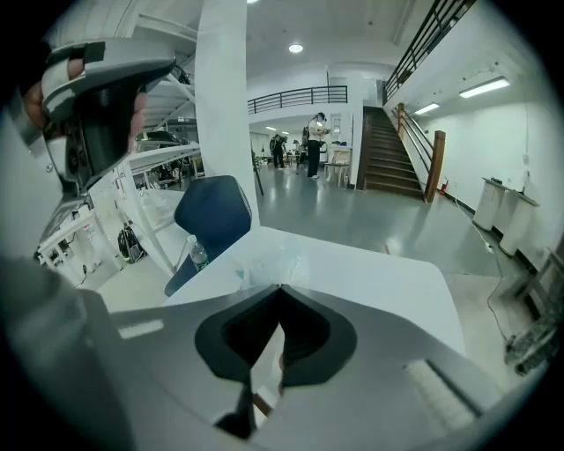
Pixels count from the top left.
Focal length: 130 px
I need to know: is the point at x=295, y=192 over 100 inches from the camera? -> Nope
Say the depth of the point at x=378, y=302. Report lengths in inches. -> Its depth is about 7.9 inches.
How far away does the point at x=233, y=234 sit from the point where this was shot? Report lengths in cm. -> Somewhere near 63.5 centimeters.
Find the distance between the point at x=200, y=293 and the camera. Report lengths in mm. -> Roughly 234 millimeters from the viewpoint.
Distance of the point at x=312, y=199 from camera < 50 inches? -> Nope
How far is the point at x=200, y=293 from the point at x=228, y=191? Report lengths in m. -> Estimated: 0.512 meters.
